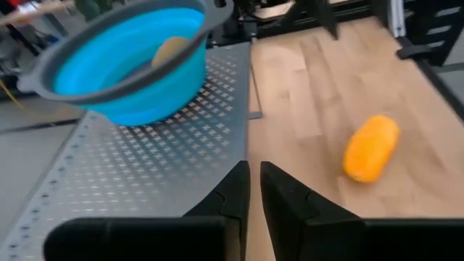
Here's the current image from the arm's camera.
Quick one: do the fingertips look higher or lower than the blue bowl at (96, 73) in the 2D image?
Lower
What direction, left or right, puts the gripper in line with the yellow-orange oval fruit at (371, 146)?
Right
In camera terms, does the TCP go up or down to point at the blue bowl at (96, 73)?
Up
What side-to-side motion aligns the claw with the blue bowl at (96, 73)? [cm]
Left by 19.3 centimetres
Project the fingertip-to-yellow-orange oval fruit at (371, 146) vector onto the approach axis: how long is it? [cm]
About 18.6 centimetres
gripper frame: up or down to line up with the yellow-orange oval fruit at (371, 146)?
Down
